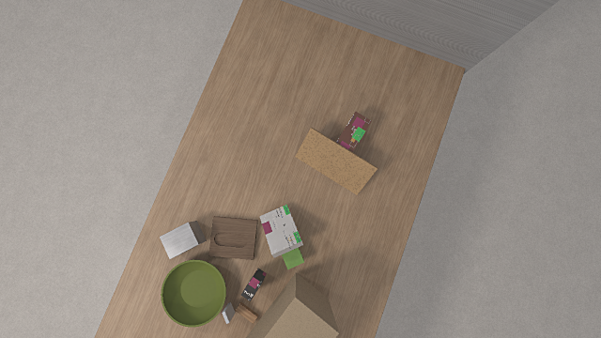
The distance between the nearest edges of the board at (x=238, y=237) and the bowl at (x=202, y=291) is 1.5 cm.
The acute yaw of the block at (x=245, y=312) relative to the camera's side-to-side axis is 35 deg.
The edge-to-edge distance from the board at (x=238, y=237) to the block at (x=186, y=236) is 1.2 cm.
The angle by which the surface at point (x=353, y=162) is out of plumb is 49 deg.
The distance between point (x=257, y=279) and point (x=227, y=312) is 11.2 cm.
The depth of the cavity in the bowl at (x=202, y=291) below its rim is 3.5 cm.
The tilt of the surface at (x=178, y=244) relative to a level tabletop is 0 deg.
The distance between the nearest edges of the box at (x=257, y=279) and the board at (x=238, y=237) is 2.2 cm.
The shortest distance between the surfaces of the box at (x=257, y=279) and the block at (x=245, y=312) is 4.1 cm.
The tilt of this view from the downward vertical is 6 deg.
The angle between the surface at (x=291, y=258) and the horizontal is 0 deg.
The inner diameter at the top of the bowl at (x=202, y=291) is 13.8 cm.
